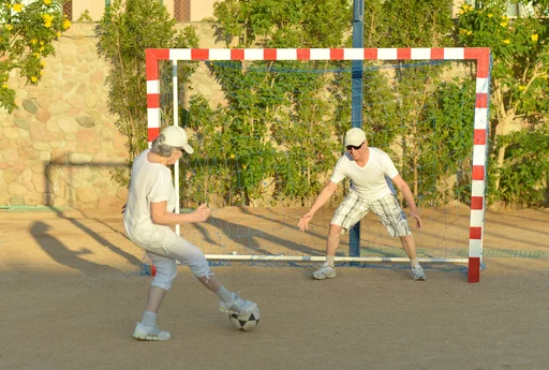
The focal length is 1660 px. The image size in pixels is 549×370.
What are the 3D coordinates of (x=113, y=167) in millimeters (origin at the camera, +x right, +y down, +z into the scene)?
(-2303, -245, 23661)

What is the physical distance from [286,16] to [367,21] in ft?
3.84

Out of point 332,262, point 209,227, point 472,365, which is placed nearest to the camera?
point 472,365

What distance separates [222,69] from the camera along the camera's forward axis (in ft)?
75.8

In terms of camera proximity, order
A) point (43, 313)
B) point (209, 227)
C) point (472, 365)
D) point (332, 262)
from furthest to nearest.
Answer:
point (209, 227)
point (332, 262)
point (43, 313)
point (472, 365)

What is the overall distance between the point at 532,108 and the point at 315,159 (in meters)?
3.05

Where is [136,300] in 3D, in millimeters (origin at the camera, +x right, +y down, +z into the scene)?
(-1101, 925, 13251)

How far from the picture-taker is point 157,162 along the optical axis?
1090 cm

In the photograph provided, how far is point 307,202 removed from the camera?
22931 mm

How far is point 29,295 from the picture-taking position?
44.2 ft

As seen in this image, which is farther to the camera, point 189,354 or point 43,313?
point 43,313

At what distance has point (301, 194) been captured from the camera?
74.8ft

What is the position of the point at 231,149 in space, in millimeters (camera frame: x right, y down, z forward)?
(-597, -487, 22818)

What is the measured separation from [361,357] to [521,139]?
13.0m

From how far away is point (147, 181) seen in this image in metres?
10.8

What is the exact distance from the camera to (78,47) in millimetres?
23741

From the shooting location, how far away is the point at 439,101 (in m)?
22.8

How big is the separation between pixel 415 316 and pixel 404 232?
2.59 metres

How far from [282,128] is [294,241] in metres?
4.44

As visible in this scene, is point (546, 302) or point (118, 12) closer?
point (546, 302)

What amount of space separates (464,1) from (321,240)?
19.4 ft

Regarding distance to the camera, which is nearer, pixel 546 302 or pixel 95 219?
pixel 546 302

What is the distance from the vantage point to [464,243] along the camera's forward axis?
18.2 metres
